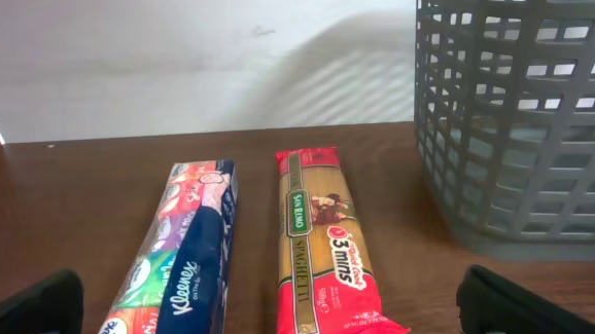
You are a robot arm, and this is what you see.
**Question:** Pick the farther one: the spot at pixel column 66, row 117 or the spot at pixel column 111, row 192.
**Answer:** The spot at pixel column 66, row 117

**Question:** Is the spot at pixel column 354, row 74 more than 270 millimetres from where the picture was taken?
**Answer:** Yep

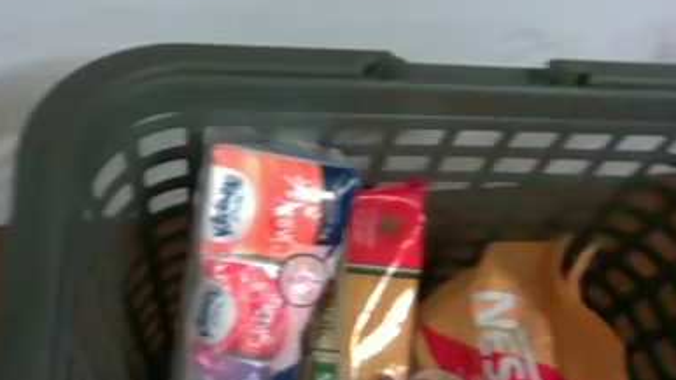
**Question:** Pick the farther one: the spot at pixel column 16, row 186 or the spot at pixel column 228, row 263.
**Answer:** The spot at pixel column 228, row 263

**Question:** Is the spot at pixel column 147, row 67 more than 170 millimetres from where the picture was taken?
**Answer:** Yep

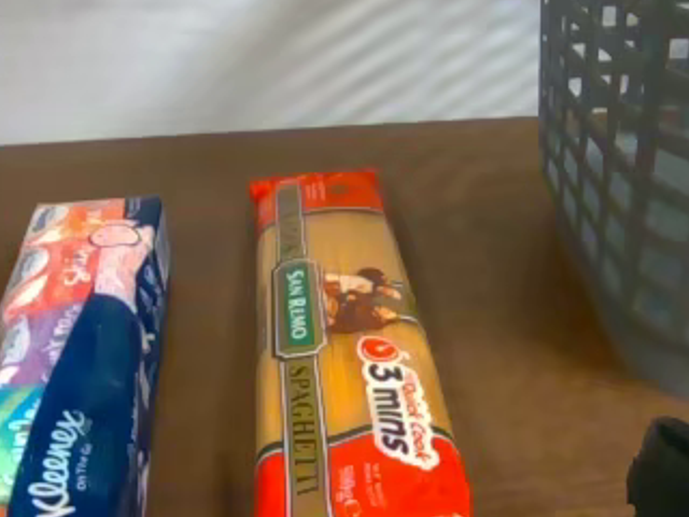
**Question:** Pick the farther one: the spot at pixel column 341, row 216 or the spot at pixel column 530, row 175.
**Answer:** The spot at pixel column 530, row 175

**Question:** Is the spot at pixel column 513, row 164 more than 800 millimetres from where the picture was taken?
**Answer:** Nope

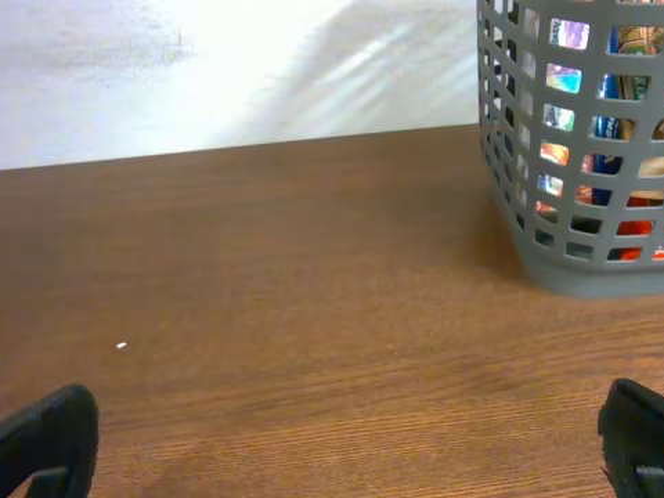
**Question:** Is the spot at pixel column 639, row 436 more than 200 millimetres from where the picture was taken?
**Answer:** Nope

